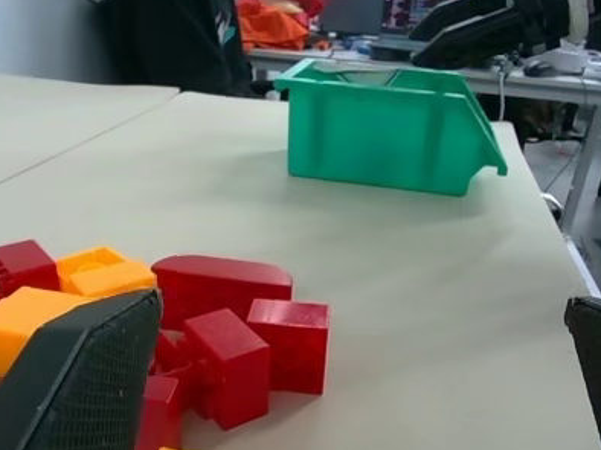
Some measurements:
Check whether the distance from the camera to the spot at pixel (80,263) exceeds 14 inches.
No.
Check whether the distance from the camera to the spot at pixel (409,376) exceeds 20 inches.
No.
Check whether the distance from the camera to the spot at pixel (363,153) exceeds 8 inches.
Yes.
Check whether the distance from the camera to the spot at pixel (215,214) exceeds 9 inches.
Yes.
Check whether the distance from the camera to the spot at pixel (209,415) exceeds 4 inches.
Yes.
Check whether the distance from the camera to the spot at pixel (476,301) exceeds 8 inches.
Yes.
